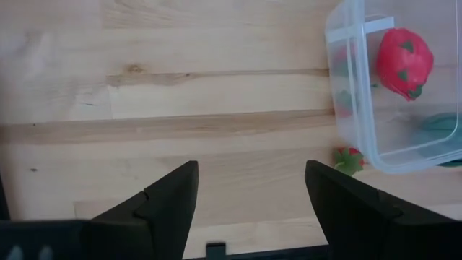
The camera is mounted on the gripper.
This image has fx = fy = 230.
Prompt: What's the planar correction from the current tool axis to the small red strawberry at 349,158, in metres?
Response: right by 0.123 metres / down by 0.065 metres

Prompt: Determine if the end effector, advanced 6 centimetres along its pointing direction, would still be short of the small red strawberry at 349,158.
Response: yes

